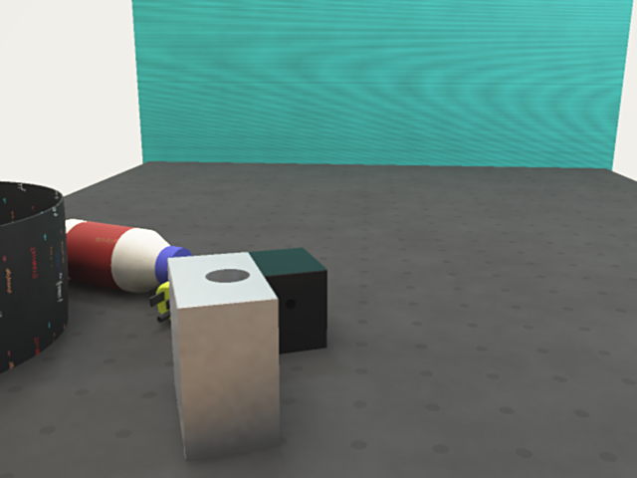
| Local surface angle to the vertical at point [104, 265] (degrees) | 3 |
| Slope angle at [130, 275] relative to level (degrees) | 80 |
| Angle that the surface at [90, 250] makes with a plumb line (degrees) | 25 |
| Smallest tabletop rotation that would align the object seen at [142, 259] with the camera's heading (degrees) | 64 |
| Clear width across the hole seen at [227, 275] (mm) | 21 |
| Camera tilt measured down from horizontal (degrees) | 15 |
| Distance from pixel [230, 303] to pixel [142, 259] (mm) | 220 |
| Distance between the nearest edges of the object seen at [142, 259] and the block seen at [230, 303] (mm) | 126 |
